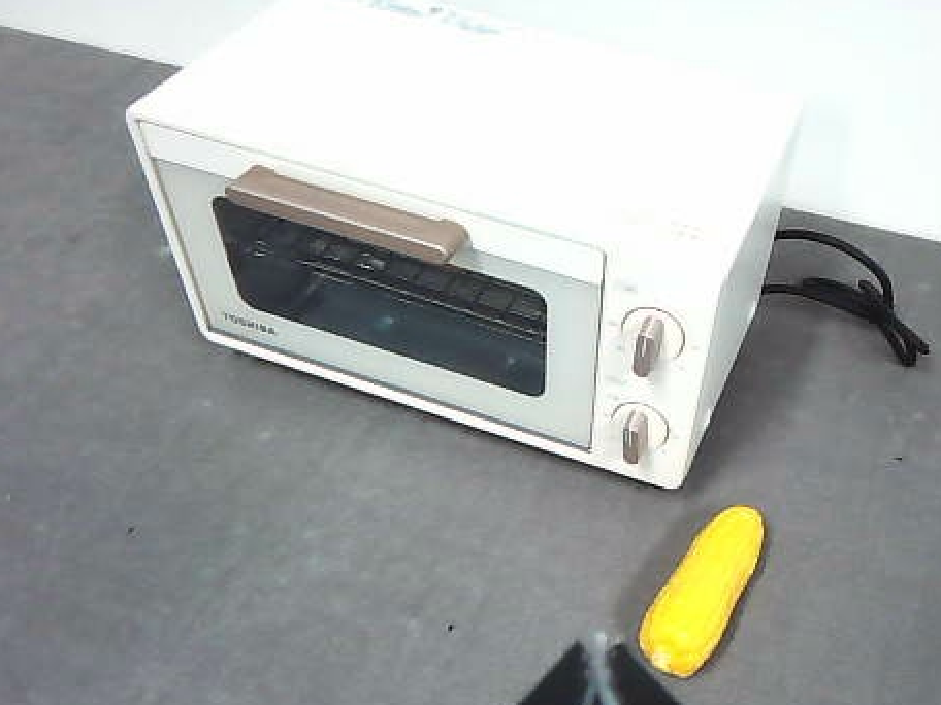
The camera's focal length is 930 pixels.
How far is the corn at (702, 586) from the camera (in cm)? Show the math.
Actual size ≈ 3.9 cm
Endpoints: (675, 573), (735, 603)
Size in the image = √((735 - 675)² + (603 - 573)²) = 67 px
Distance = focal length × actual size / size in the image = 930 × 3.9 / 67 = 54.1 cm
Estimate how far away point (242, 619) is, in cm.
55.5
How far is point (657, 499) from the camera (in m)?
0.641
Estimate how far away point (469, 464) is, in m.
0.648
